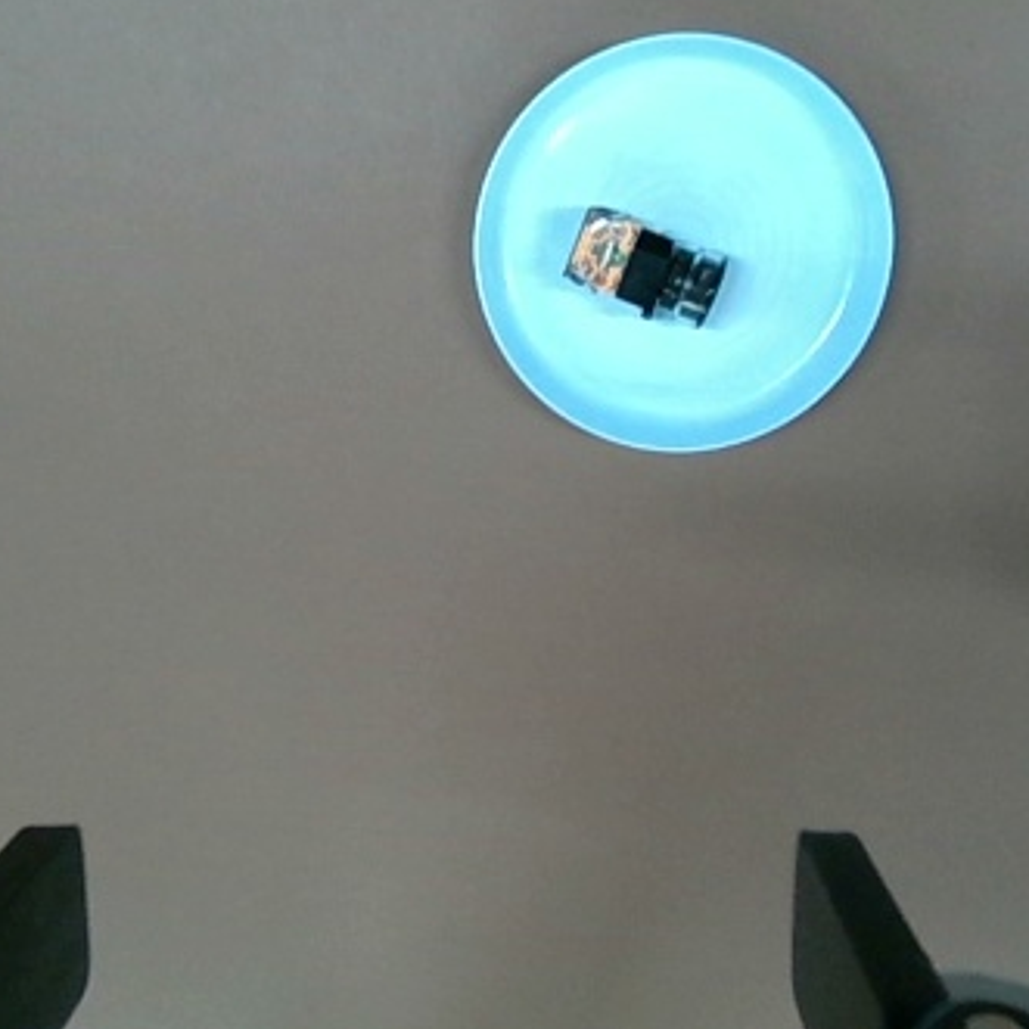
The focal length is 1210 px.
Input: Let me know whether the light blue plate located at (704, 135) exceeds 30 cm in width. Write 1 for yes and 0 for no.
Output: 0
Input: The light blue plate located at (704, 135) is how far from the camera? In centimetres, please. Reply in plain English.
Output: Roughly 53.8 cm from the viewpoint.
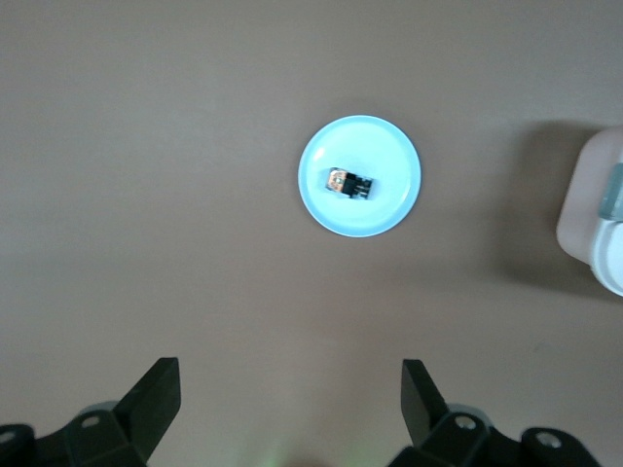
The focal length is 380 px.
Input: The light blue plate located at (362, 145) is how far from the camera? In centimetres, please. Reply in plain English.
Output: Roughly 58.4 cm from the viewpoint.
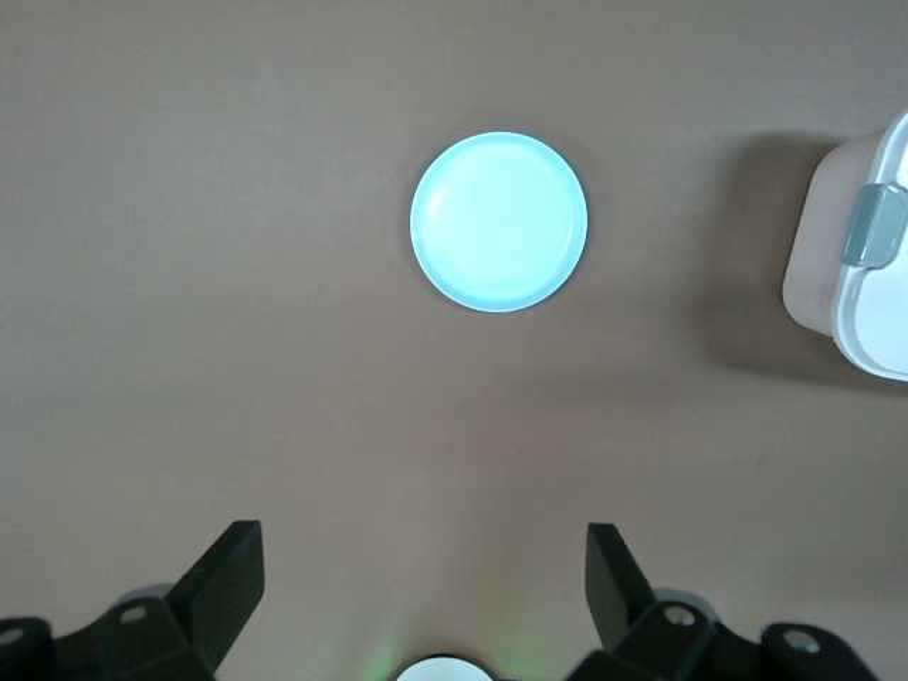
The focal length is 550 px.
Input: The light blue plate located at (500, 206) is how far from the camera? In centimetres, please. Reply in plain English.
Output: Roughly 58.6 cm from the viewpoint.
